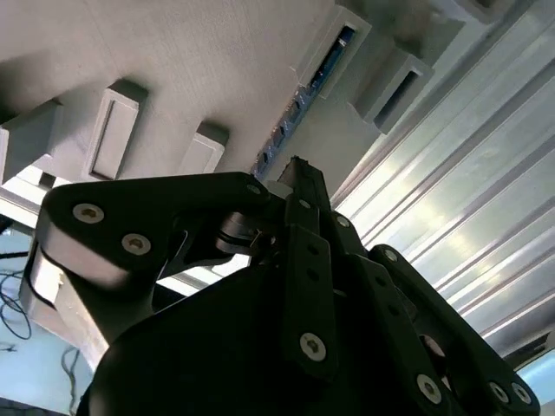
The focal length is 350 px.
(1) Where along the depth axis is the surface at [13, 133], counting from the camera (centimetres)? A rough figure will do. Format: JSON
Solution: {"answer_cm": 15}
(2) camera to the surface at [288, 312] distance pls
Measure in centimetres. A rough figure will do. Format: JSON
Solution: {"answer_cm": 7}
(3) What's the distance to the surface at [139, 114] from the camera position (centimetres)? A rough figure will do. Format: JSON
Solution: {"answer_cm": 18}
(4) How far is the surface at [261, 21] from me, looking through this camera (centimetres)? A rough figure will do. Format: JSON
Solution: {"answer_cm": 16}
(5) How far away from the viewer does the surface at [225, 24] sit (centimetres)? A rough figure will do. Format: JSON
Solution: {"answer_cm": 16}
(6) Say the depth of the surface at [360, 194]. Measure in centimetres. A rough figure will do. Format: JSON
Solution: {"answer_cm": 22}
